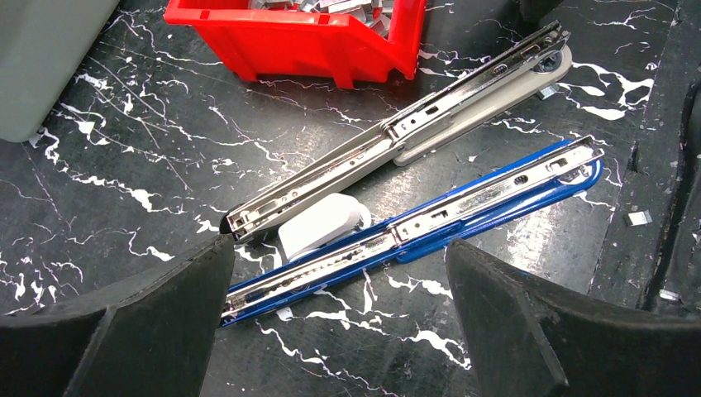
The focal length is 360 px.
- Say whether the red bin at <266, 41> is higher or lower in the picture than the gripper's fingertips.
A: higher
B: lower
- A
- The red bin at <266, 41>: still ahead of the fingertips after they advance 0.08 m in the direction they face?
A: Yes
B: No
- A
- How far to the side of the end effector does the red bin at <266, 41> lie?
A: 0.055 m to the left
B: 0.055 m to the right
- A
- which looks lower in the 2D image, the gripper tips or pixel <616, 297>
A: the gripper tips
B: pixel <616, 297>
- B
